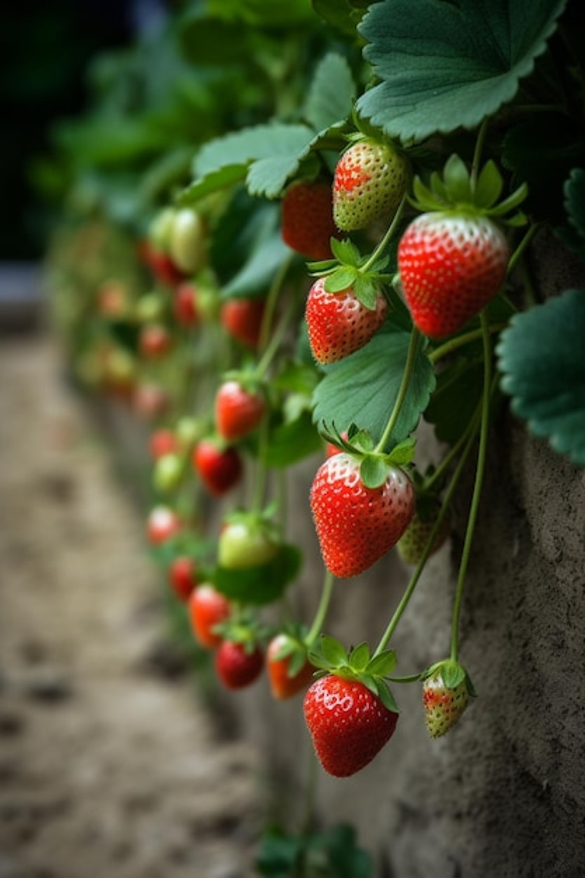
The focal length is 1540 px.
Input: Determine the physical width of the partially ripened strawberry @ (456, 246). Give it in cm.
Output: Approximately 2.8 centimetres.
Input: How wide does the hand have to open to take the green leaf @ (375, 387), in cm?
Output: Maybe 3.8 centimetres.
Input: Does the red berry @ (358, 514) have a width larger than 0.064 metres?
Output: Nope
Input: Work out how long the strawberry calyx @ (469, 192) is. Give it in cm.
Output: around 2.9 centimetres
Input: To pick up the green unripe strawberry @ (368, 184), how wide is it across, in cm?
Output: Looks like 2.1 centimetres.
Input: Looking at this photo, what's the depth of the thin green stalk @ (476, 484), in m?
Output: I'd say 0.442 metres.
